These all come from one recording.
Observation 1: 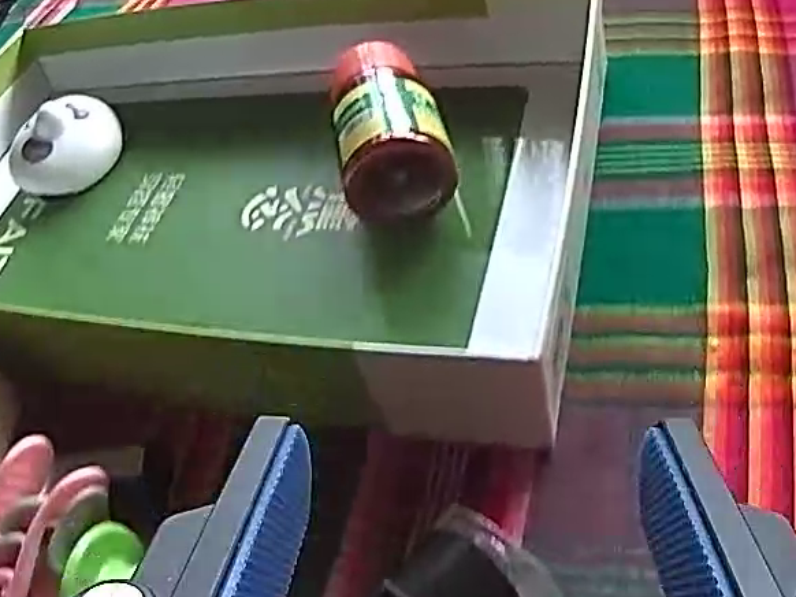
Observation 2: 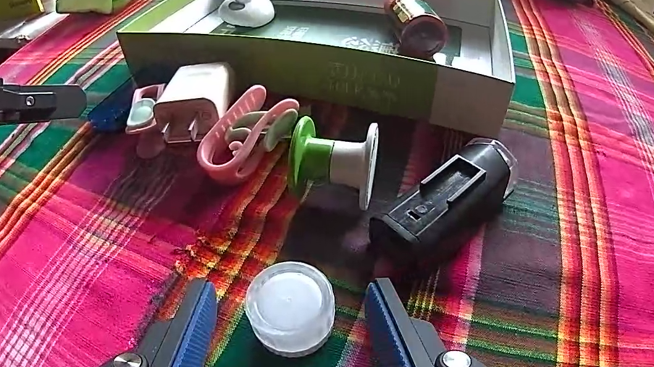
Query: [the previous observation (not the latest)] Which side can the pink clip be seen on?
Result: left
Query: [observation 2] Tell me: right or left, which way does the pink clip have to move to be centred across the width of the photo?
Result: right
